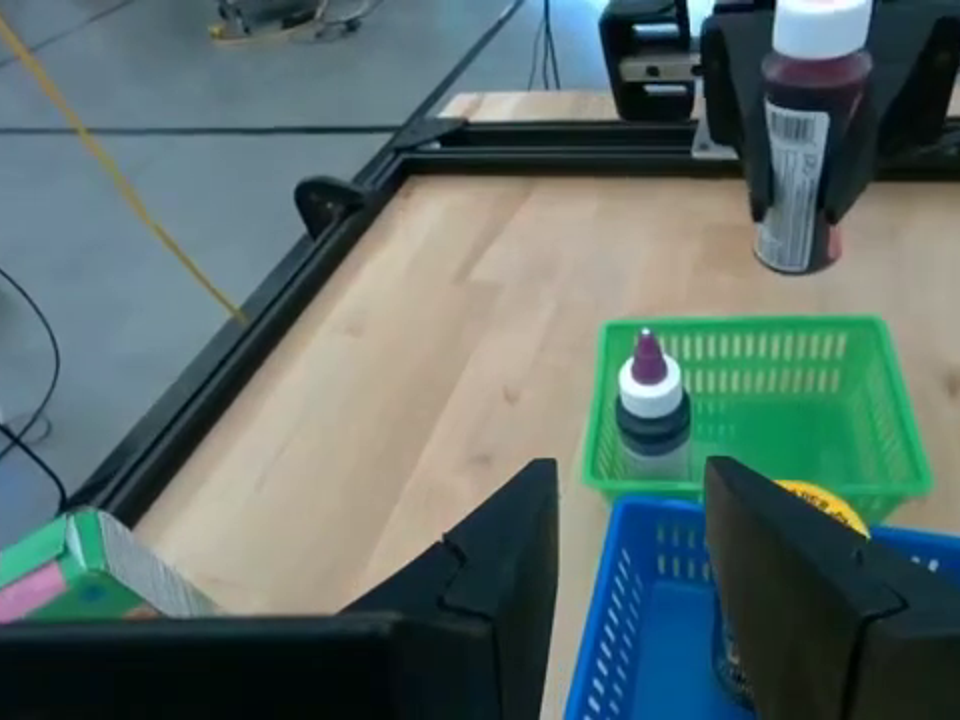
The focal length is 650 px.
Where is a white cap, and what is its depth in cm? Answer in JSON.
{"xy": [799, 39], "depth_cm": 18.9}
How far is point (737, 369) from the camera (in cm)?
37.0
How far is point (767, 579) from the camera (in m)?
0.080
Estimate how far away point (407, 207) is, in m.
0.595
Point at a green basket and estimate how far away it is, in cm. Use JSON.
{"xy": [795, 383], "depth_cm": 37.0}
